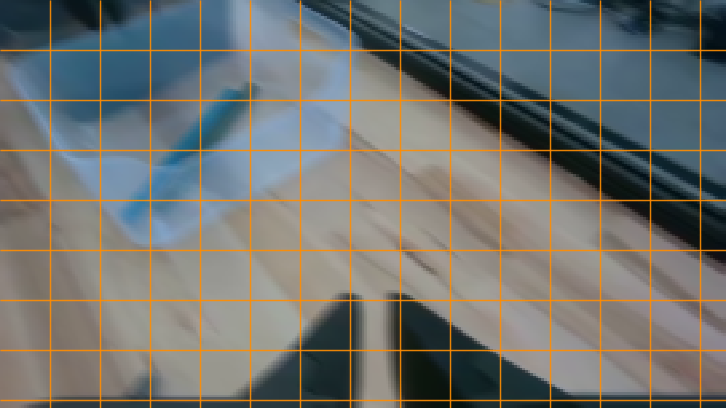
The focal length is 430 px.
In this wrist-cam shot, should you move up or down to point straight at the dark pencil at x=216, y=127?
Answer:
up
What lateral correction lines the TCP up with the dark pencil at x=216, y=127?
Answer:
10.5 cm to the left
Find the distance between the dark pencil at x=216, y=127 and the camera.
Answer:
about 34.2 cm
